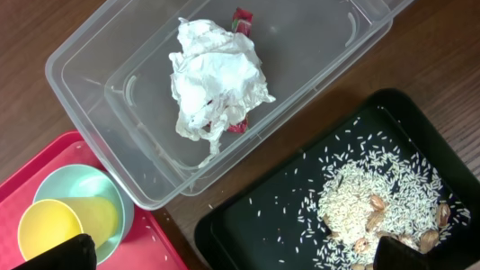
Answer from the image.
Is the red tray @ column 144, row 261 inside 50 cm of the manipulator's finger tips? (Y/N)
Y
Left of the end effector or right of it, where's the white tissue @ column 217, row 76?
Left, that's it.
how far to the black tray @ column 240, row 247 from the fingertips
Distance is 0.271 m.
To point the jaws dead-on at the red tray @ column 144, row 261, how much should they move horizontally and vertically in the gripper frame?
The alignment correction needed for the red tray @ column 144, row 261 in the gripper's own frame is 0.115 m to the left and 0.218 m down.
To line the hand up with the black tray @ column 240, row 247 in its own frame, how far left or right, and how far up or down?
Shift 0.006 m to the right and 0.190 m down.
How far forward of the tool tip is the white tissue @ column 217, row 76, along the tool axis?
About 0.241 m.
